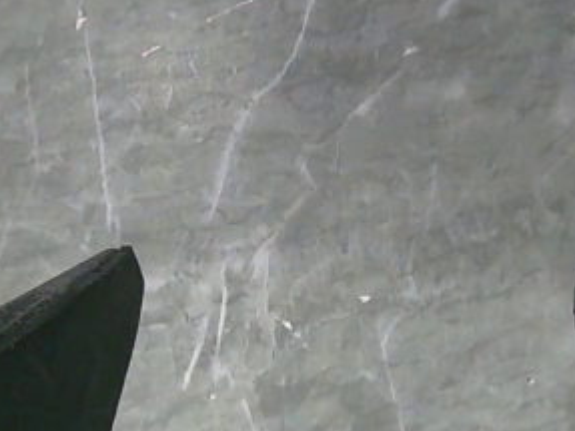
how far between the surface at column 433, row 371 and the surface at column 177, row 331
Approximately 85 millimeters.

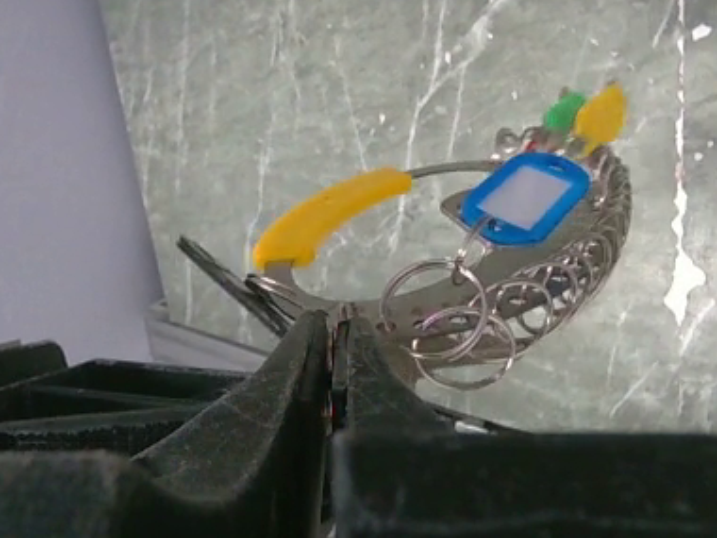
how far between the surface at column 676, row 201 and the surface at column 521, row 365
Approximately 155 millimeters.

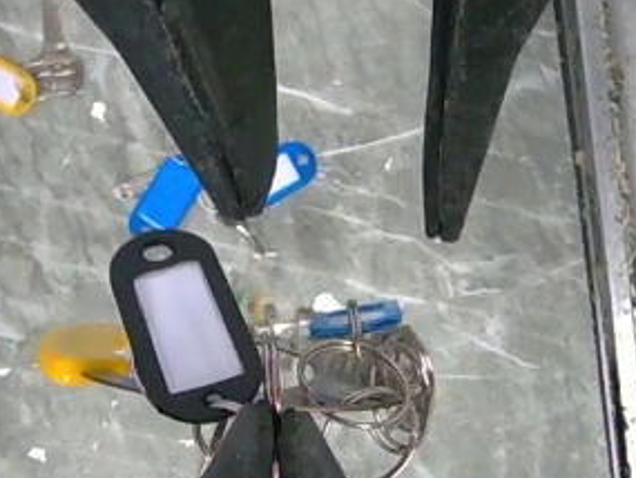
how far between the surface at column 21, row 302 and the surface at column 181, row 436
Approximately 102 millimeters.

